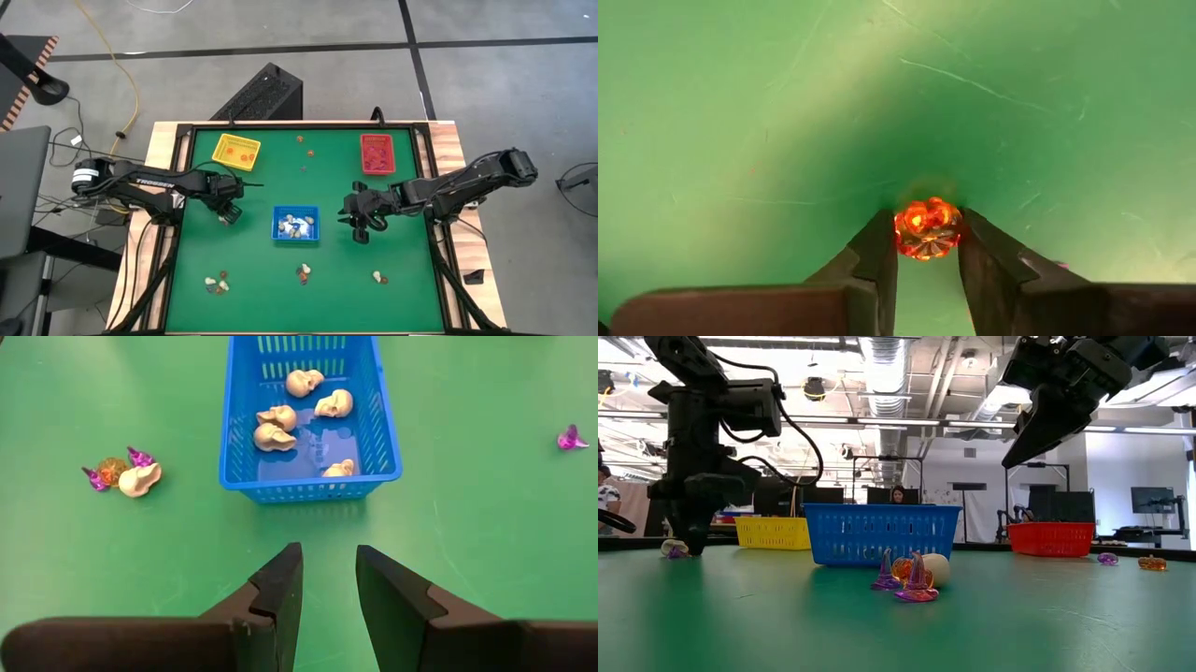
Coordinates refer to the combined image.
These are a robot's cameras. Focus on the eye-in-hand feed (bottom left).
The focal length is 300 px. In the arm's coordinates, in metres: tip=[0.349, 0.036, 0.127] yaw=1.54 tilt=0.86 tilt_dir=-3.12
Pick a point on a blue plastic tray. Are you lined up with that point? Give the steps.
Blue plastic tray: at (308, 424)
Spot straight below the gripper: (327, 611)
Offset right in the picture ≈ -0.010 m
Offset up in the picture ≈ 0.156 m
Picture right, in the arm's axes = (cos(yaw), sin(yaw)) = (cos(1.54), sin(1.54)) = (0.031, 1.000)
Picture up, in the arm's axes = (-sin(yaw), cos(yaw)) = (-1.000, 0.031)
Move = offset right * picture right + offset up * picture up = -0.010 * (0.031, 1.000) + 0.156 * (-1.000, 0.031) = (-0.156, -0.005) m
Target = tip + move = (0.349, 0.036) + (-0.156, -0.005) = (0.193, 0.031) m
Distance to move = sqrt((-0.156)^2 + (-0.005)^2) = 0.156 m
Lined up (within 0.02 m)? 0.156 >= 0.02, so no
